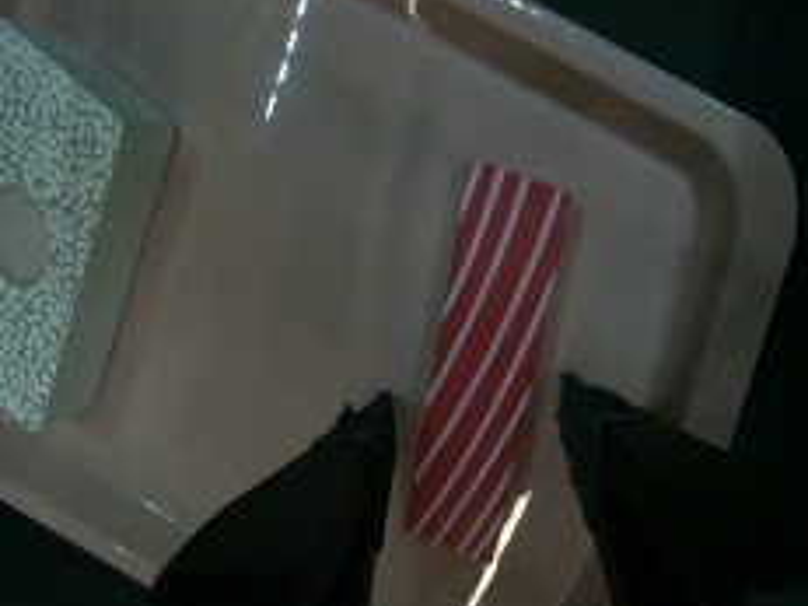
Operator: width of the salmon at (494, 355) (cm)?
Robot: 2.6cm
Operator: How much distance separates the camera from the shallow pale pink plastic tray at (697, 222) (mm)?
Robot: 142mm
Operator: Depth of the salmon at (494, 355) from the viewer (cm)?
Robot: 14.8cm
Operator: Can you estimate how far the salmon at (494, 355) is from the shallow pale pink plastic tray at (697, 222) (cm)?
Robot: 5.8cm
